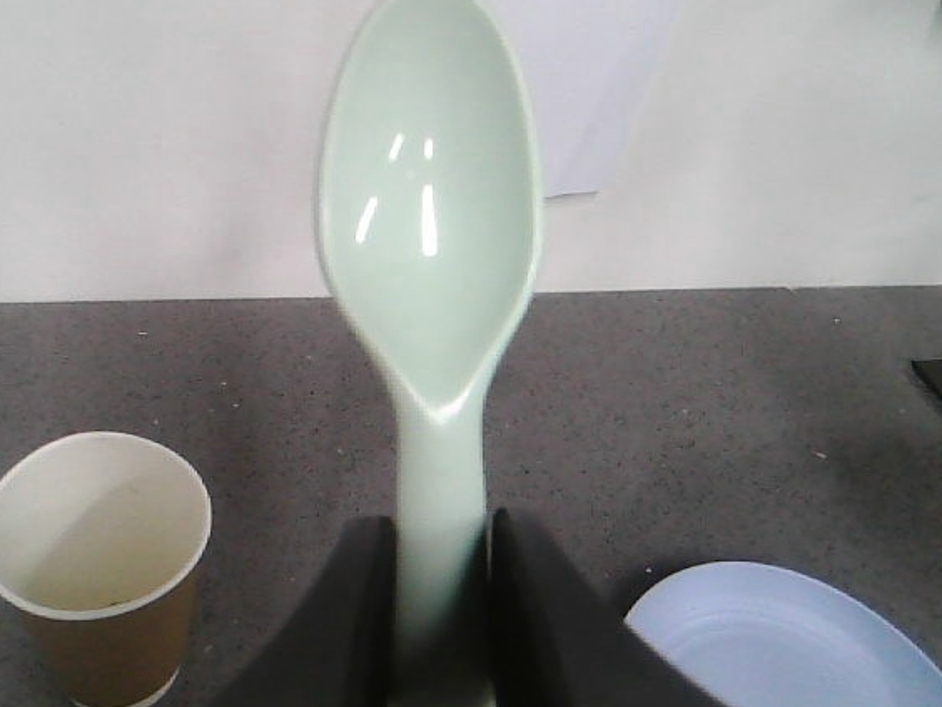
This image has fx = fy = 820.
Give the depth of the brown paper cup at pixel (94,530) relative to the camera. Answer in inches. 15.6 inches.
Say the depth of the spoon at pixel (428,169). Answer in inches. 5.4 inches.
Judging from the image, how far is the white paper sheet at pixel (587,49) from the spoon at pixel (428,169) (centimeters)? 44.1 centimeters.
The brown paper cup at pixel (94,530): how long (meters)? 0.117 meters.
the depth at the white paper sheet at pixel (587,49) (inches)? 21.0 inches.
